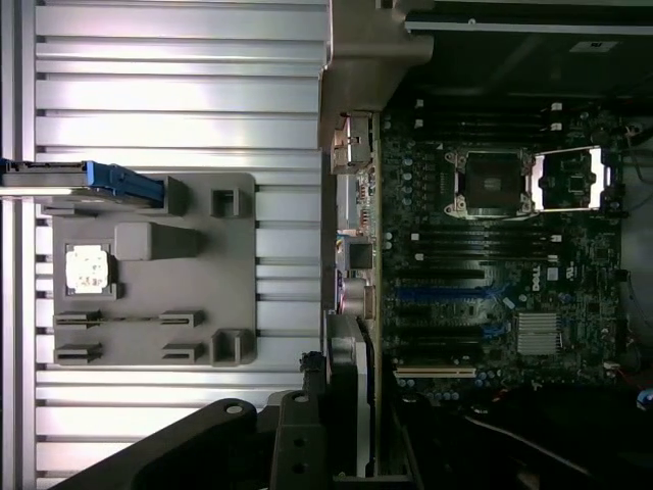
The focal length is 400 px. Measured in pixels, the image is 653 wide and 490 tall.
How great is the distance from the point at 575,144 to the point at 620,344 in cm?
22.2

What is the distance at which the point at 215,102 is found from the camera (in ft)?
1.439

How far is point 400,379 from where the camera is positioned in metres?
0.421

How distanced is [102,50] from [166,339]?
32.4 centimetres

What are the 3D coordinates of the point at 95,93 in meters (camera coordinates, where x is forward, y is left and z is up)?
(0.436, 0.252, 0.172)

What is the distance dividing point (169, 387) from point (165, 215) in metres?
0.191

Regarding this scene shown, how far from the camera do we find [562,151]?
0.390m

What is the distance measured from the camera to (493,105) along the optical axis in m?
0.421

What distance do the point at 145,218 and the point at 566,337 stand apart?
473 mm

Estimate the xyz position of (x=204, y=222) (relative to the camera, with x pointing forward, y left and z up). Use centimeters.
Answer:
(43.7, 13.1, 3.0)

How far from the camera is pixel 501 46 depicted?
0.304 meters

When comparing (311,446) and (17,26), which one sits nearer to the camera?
(311,446)

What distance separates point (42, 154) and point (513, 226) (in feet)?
1.700

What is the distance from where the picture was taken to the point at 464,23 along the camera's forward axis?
0.896 feet

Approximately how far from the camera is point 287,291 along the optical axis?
0.444m

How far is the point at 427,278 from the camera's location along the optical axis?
42.2cm

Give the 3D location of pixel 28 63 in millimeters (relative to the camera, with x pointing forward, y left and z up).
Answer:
(434, 325, 203)

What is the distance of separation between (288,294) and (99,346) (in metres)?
0.213

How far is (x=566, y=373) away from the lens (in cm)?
43.1

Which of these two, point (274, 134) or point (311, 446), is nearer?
point (311, 446)

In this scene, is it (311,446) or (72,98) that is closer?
(311,446)
